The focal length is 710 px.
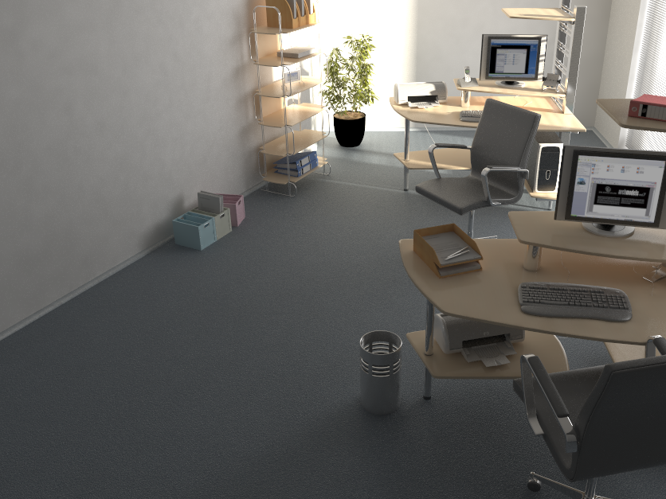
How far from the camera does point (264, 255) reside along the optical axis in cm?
513

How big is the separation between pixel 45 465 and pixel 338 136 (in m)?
4.58

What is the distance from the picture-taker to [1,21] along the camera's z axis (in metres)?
3.86

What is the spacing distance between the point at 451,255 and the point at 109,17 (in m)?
2.72

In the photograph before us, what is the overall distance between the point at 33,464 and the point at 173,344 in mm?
1039

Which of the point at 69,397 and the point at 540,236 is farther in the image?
the point at 69,397

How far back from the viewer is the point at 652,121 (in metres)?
2.95

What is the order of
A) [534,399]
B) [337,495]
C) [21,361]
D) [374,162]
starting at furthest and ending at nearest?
[374,162]
[21,361]
[337,495]
[534,399]

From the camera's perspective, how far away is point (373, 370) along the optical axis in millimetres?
3685

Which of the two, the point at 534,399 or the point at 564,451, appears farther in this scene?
the point at 534,399

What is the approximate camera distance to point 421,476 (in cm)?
319

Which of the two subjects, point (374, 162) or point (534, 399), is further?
point (374, 162)

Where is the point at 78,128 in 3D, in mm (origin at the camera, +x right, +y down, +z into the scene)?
(-1584, -756, 4456)

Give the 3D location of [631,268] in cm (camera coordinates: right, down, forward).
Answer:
(143, 9, 333)

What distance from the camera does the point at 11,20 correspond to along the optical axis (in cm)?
391

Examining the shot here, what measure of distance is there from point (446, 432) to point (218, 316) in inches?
65.9

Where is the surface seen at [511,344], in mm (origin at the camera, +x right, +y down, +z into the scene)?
(898, 478, 3539)

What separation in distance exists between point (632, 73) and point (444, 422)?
4479 mm

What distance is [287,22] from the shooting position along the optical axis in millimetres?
5592

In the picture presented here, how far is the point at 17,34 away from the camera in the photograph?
3.96 metres

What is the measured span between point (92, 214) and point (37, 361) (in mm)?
1076

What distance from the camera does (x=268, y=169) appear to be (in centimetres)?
627

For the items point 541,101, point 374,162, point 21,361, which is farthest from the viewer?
point 374,162
